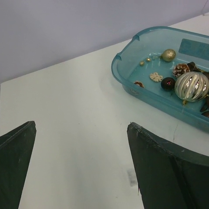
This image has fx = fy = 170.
gripper lateral delta to the dark ball at (168, 83): 240 mm to the right
the tray at (120, 72) forward offset from fingertips along the gripper's axis: 310 mm
the ribbed silver-gold ball at (192, 86) left/right of gripper: right
the tray at (120, 72) L-R distance from jaws: 116 mm to the right
the dark ball at (168, 83) forward distance from tips along the gripper's axis: 264 mm
